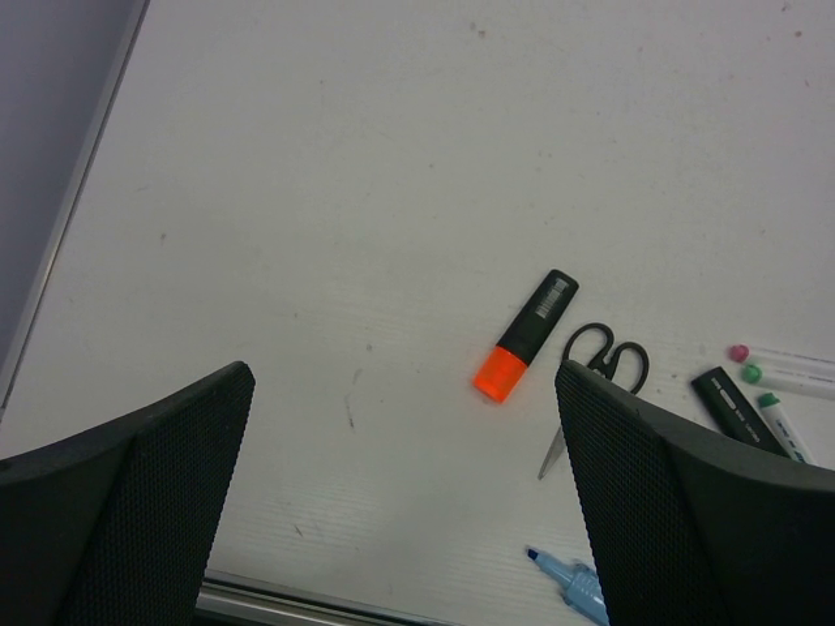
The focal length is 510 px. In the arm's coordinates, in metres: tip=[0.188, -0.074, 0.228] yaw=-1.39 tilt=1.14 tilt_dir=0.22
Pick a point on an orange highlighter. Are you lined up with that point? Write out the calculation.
Orange highlighter: at (509, 361)
Going straight down, the gripper lands at: (432, 442)
Offset right in the picture ≈ 0.053 m
Offset up in the picture ≈ 0.053 m
Picture right, in the arm's axes = (cos(yaw), sin(yaw)) = (cos(-1.39), sin(-1.39)) = (0.180, -0.984)
Picture up, in the arm's axes = (-sin(yaw), cos(yaw)) = (0.984, 0.180)
Move = offset right * picture right + offset up * picture up = 0.053 * (0.180, -0.984) + 0.053 * (0.984, 0.180) = (0.062, -0.043) m
Target = tip + move = (0.188, -0.074) + (0.062, -0.043) = (0.250, -0.117) m
Length of the move = sqrt(0.062^2 + (-0.043)^2) = 0.075 m
Lined up (within 0.02 m)? 0.075 >= 0.02, so no
